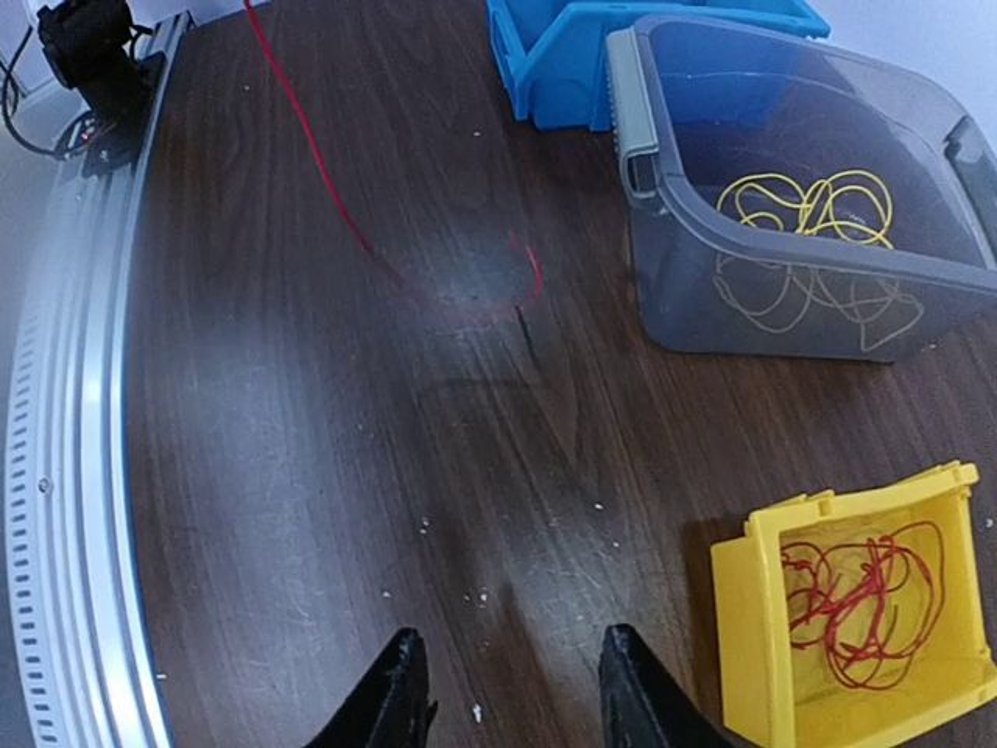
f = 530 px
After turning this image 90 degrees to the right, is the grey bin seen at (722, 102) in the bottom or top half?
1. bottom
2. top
1
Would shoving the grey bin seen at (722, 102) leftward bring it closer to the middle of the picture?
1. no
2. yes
2
